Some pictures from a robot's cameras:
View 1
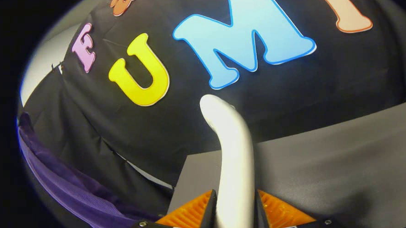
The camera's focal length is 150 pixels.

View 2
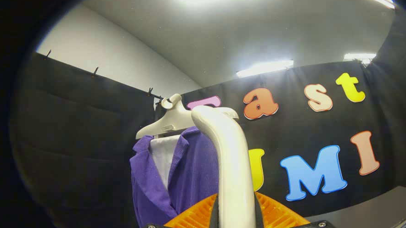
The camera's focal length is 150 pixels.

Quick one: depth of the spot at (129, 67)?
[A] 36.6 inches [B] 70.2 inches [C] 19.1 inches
[B]
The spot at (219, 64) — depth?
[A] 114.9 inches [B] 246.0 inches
[A]
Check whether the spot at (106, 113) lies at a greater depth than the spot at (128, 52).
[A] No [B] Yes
[A]
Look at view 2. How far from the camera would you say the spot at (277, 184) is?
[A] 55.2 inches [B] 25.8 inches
[B]
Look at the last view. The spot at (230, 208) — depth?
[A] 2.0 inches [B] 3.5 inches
[B]
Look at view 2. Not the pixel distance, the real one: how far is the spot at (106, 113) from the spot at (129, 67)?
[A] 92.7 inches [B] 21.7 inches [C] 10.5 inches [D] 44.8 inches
[D]
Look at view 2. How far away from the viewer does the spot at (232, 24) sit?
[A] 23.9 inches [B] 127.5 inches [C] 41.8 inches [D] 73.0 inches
[D]
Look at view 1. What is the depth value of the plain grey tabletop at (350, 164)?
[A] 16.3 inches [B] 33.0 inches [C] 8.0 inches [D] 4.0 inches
[D]
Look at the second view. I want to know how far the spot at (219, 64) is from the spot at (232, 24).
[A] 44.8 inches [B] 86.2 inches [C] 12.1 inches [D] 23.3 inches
[A]
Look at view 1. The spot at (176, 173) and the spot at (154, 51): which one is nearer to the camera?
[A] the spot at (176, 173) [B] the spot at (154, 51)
[B]
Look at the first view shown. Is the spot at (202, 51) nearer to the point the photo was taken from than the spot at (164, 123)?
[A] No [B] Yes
[B]
